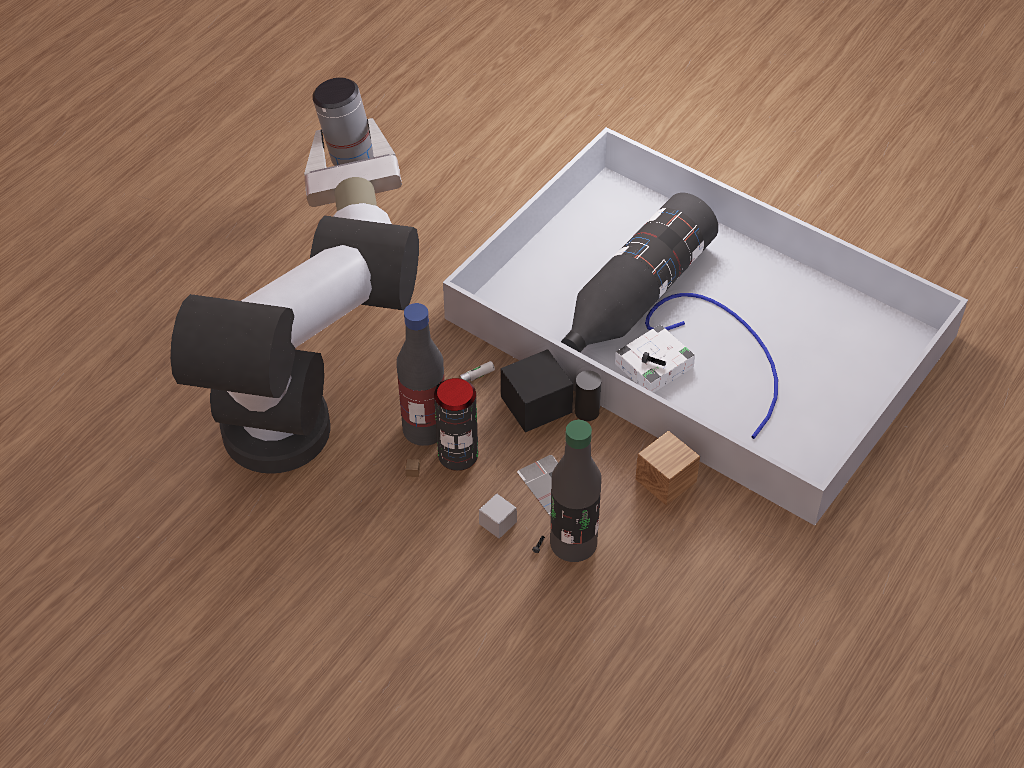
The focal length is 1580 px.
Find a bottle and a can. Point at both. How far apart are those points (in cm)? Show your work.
Bottle: at (575, 497), depth: about 187.8 cm
Can: at (343, 120), depth: about 220.5 cm
Offset in the image plane: about 59.0 cm
Depth offset = 220.5 - 187.8 = 32.7 cm
Total distance = sqrt(offset in the image plane^2 + depth offset^2) = sqrt(59.0^2 + 32.7^2) = 67.5 cm
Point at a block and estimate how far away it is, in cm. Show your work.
Pixel: (667, 467)
Edge pixels: (645, 448), (690, 486)
Apparent span = sqrt((690 - 645)^2 + (486 - 448)^2) = 59 px
Real span: about 7.8 cm
Distance from the camera = focal length * real span / apparent span = 1580 * 7.8 / 59 = 208.9 cm
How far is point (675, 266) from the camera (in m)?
2.22
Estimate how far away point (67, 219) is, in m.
2.38
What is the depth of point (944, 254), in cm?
232.5
